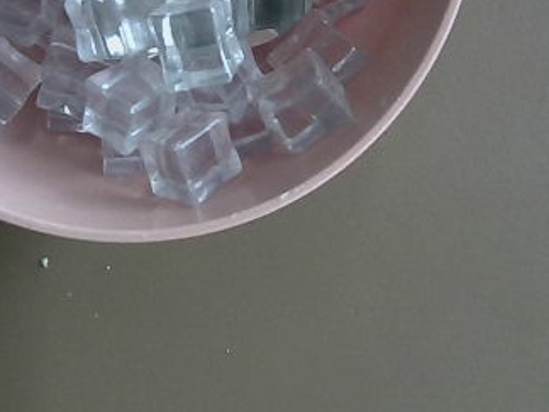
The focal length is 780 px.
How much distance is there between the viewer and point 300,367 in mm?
344

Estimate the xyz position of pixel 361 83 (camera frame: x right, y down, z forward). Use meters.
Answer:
(0.028, -0.040, 0.254)

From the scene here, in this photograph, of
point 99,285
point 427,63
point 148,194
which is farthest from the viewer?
point 99,285

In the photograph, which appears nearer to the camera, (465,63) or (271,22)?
(271,22)

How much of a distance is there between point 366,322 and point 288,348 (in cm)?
3.5

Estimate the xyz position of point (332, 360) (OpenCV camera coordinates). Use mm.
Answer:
(25, 66, 346)

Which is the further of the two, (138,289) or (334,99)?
(138,289)

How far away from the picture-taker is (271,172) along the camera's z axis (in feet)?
0.814

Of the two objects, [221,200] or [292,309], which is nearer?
[221,200]

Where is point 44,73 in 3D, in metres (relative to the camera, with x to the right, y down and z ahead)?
(-0.077, -0.044, 0.257)

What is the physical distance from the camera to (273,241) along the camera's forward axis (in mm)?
334

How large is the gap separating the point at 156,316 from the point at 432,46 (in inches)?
6.65

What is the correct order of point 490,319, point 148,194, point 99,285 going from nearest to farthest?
point 148,194 → point 99,285 → point 490,319

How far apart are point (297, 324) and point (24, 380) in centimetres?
11.6

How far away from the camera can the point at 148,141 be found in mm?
242

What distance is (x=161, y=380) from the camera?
1.105 feet

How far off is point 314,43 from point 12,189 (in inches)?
4.16

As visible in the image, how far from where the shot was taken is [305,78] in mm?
244

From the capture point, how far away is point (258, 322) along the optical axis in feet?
1.110

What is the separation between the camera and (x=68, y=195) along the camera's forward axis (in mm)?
246

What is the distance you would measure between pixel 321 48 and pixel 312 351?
14.6 centimetres

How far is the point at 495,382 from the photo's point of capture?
35.8 cm

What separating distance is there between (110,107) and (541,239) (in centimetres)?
20.5
